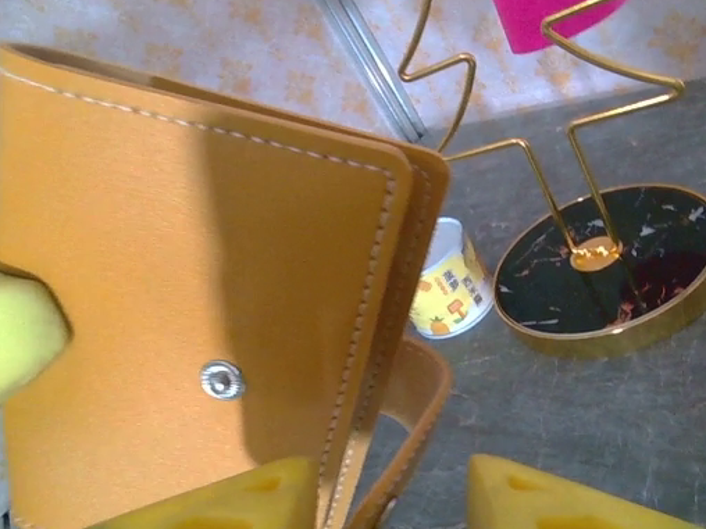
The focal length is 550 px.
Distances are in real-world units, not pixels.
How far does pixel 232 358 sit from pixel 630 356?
27.5cm

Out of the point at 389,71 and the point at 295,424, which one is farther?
the point at 389,71

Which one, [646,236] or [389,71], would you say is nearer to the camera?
[646,236]

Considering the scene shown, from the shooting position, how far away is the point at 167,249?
98 mm

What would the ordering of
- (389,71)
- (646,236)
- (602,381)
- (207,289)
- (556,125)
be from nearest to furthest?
(207,289), (602,381), (646,236), (556,125), (389,71)

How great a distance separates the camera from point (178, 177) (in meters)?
0.092

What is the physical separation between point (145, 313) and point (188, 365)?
0.51 inches

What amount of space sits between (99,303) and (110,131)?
0.112ft

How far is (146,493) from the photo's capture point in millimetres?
120

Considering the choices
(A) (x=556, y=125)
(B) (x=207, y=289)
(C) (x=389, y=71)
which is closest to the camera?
(B) (x=207, y=289)

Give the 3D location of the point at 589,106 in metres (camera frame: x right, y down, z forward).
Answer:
(0.261, -0.174, 0.582)

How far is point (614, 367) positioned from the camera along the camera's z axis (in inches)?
12.06

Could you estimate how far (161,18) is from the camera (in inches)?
26.94

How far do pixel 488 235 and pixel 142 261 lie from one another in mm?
430

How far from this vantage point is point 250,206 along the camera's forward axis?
92 millimetres

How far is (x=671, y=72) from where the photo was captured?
527mm

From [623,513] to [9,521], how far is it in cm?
74.2

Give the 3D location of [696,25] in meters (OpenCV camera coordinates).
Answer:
(0.320, -0.223, 0.485)

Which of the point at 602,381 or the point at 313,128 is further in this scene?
the point at 602,381

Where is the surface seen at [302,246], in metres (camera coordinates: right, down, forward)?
(-0.009, -0.003, 0.094)

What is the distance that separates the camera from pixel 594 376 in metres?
0.309

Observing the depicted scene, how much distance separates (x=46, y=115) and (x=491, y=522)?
0.092 metres

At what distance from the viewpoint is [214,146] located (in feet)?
0.291
